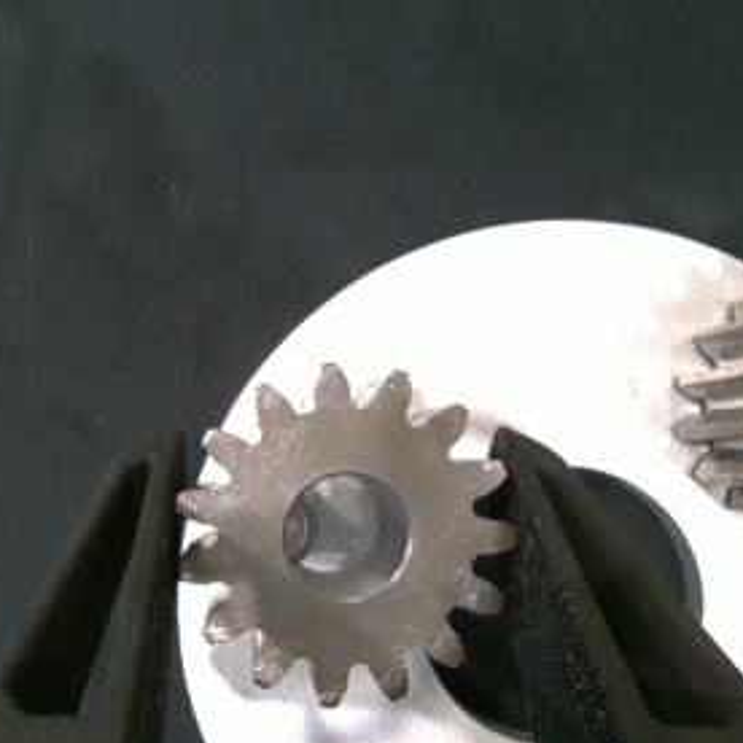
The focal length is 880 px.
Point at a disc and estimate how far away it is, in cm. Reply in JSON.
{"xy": [534, 319], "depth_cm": 15.5}
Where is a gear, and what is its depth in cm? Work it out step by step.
Position in the image: (348, 588)
Edge pixels: (326, 367), (361, 664)
Apparent span = √((361 - 326)² + (664 - 367)²) = 299 px
True span ≈ 3.7 cm
Depth = focal length · true span / apparent span = 880 · 3.7 / 299 = 10.9 cm
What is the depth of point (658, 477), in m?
0.15
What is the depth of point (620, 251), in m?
0.15
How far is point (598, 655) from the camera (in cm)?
8.5
